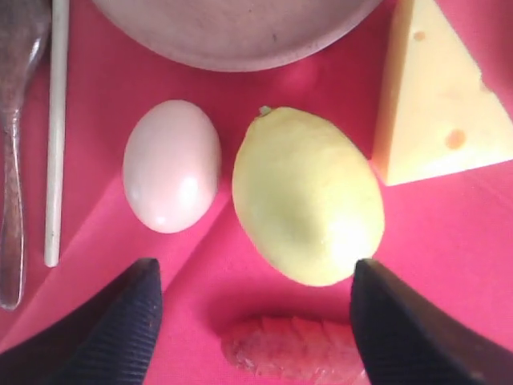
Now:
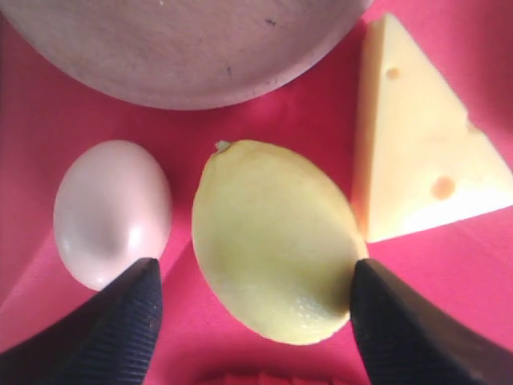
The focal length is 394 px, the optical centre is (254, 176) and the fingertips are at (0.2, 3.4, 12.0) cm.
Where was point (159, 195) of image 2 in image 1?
[212, 149]
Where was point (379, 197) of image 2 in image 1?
[399, 146]
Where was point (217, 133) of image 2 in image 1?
[262, 97]
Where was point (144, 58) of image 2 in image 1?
[201, 27]
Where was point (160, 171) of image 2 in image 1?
[213, 129]
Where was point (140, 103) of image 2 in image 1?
[197, 66]
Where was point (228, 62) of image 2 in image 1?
[274, 30]
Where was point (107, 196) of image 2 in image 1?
[169, 149]
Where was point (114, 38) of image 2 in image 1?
[176, 10]
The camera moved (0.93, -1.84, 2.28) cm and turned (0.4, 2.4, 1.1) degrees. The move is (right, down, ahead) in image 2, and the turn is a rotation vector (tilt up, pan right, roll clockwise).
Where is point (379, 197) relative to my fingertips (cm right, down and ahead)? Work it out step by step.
Match in image 1: (399, 146)
Lens distortion: small
Without the rotation = (399, 146) rotated by (-0.4, -2.4, -1.1) degrees = (380, 147)
Shift in y = 147 - 197 = -50 px
Pixels from centre = 147 - 176 = -29 px
Depth = (focal length * move down - pixels from centre * move ahead) / shift = (394 * (-1.84) - (-29) * 2.28) / (-50) = (-724.96 - (-66.12)) / (-50) = -658.84 / (-50) = 13.2 cm
Right of the camera = (x - centre x) * depth / focal length = (379 - 254) * 13.2 / 394 = 4.2 cm
Down from the camera = (y - centre y) * depth / focal length = (197 - 176) * 13.2 / 394 = 0.7 cm
Offset = (right, down, depth) - fingertips = (4.2, 0.7, 13.2) - (0.2, 3.4, 12.0) = (4.0, -2.7, 1.2) cm
Between the fingers? no
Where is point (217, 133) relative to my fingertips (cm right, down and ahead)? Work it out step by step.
Match in image 1: (262, 97)
Lens distortion: small
Without the rotation = (262, 97) rotated by (-0.4, -2.4, -1.1) degrees = (244, 100)
Shift in y = 100 - 133 = -33 px
Pixels from centre = 100 - 176 = -76 px
Depth = (focal length * move down - pixels from centre * move ahead) / shift = (394 * (-1.84) - (-76) * 2.28) / (-33) = (-724.96 - (-173.28)) / (-33) = -551.68 / (-33) = 16.7 cm
Right of the camera = (x - centre x) * depth / focal length = (217 - 254) * 16.7 / 394 = -1.6 cm
Down from the camera = (y - centre y) * depth / focal length = (133 - 176) * 16.7 / 394 = -1.8 cm
Offset = (right, down, depth) - fingertips = (-1.6, -1.8, 16.7) - (0.2, 3.4, 12.0) = (-1.8, -5.2, 4.7) cm
Between the fingers? no
